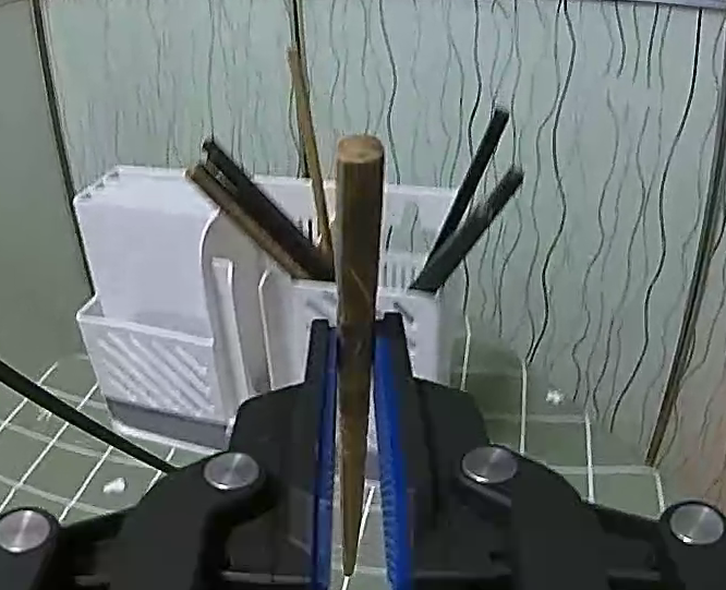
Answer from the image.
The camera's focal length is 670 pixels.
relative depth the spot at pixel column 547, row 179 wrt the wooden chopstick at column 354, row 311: 53 cm
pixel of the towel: Not in frame
